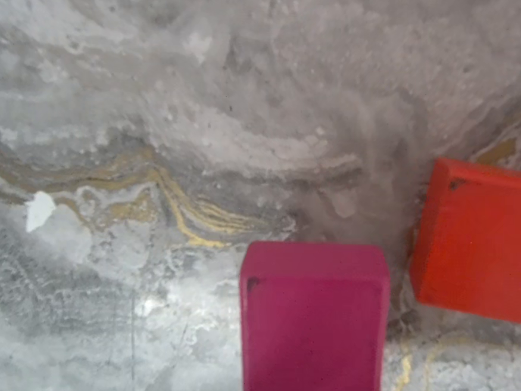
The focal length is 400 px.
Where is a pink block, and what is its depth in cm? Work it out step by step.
Position in the image: (315, 288)
Opposite edges: (243, 378), (379, 386)
Size in the image = √((379 − 243)² + (386 − 378)²) = 136 px
True size ≈ 2.7 cm
Depth = focal length × true size ÷ size in the image = 400 × 2.7 ÷ 136 = 7.9 cm
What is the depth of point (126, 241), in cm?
10.9
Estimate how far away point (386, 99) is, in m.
0.091
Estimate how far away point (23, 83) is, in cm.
9.9
